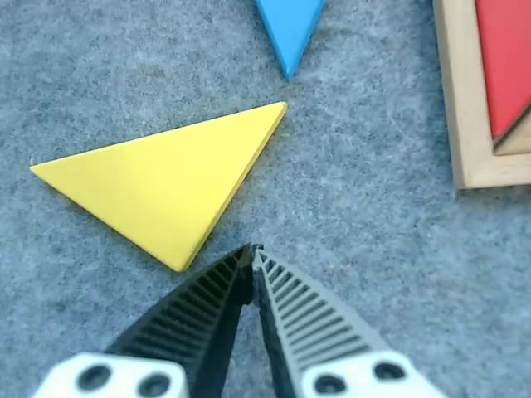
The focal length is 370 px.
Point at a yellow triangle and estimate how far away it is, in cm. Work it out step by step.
Location: (166, 186)
Opposite edges: (157, 134), (190, 263)
Size in pixels = √((190 - 157)² + (263 - 134)²) = 133 px
Real size ≈ 4.5 cm
Depth = focal length · real size / size in pixels = 370 · 4.5 / 133 = 12.5 cm
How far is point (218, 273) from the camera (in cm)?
10.9
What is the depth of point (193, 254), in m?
0.125
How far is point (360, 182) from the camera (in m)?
0.126
